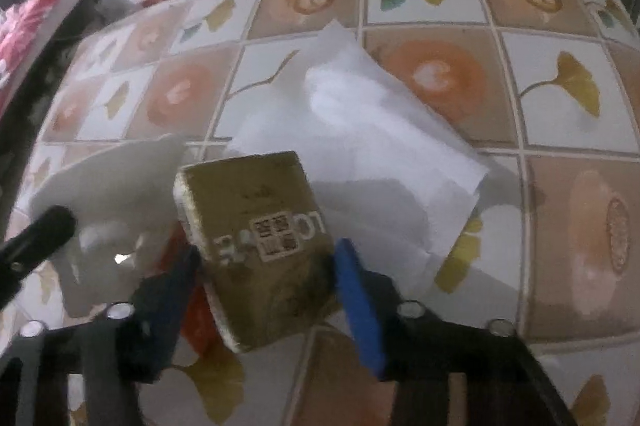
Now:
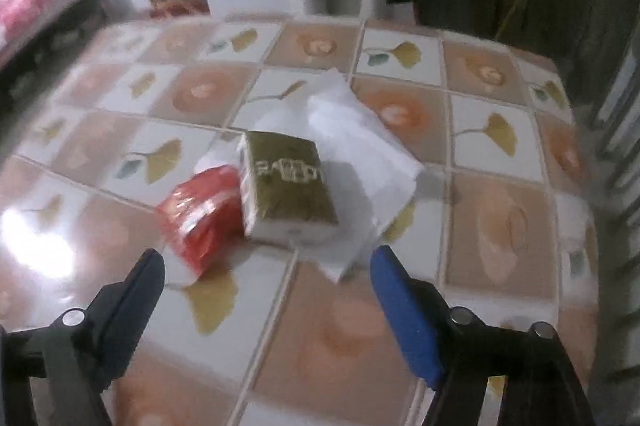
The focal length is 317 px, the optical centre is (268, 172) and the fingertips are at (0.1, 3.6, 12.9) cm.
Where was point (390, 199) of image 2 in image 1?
[443, 218]
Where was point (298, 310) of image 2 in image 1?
[324, 397]
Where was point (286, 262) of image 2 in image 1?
[303, 337]
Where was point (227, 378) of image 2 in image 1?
out of view
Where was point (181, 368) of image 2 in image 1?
out of view
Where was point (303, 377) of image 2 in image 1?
out of view
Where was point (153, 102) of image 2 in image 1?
[128, 120]
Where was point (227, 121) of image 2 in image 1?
[209, 130]
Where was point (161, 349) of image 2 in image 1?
out of view
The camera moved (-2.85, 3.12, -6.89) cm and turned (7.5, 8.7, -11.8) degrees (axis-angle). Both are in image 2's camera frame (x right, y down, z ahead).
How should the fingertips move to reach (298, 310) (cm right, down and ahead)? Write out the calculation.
Same point in image 1: (324, 397)
Lens distortion: too large to triangulate
Estimated depth ≈ 16.0 cm
Right of the camera ≈ 1.6 cm
Down from the camera ≈ 7.5 cm
Offset = (right, down, depth) - fingertips = (1.6, 7.5, 16.0) - (0.1, 3.6, 12.9) = (1.5, 3.9, 3.1) cm
Between the fingers? no
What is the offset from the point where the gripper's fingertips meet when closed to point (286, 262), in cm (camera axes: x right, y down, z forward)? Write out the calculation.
Same point in image 1: (303, 337)
Lens distortion: too large to triangulate
Estimated depth ≈ 17.8 cm
Right of the camera = (x - centre x) * depth / focal length = (286 - 268) * 17.8 / 317 = 1.0 cm
Down from the camera = (y - centre y) * depth / focal length = (262 - 172) * 17.8 / 317 = 5.1 cm
Offset = (right, down, depth) - fingertips = (1.0, 5.1, 17.8) - (0.1, 3.6, 12.9) = (0.9, 1.5, 4.9) cm
Between the fingers? no
